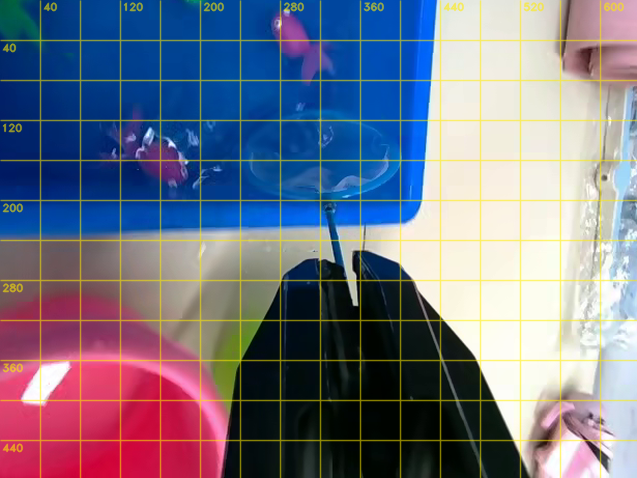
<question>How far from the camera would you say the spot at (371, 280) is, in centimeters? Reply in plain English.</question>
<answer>About 7.6 centimeters.</answer>
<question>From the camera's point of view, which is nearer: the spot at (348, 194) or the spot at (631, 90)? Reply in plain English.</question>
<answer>The spot at (348, 194) is closest.</answer>
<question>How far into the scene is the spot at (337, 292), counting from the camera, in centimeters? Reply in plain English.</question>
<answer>7.7 centimeters, roughly.</answer>
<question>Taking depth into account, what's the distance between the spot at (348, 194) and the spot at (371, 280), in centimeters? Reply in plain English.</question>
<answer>It comes to 10.2 centimeters.</answer>
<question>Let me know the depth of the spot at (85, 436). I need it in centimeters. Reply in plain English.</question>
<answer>Roughly 17.7 centimeters from the viewpoint.</answer>
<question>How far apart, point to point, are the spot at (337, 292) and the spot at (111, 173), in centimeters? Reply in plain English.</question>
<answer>It comes to 12.8 centimeters.</answer>
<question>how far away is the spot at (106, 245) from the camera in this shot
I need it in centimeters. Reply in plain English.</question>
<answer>The spot at (106, 245) sits about 17.2 centimeters away.</answer>
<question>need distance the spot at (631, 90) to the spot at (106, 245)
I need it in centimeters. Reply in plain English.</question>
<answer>It's about 48.1 centimeters.</answer>
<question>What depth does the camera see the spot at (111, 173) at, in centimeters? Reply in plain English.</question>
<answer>The camera is 16.2 centimeters from the spot at (111, 173).</answer>
